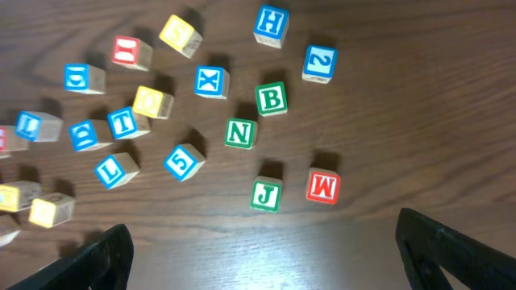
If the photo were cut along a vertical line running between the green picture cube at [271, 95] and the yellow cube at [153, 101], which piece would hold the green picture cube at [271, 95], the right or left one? Right
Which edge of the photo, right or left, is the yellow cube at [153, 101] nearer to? Left
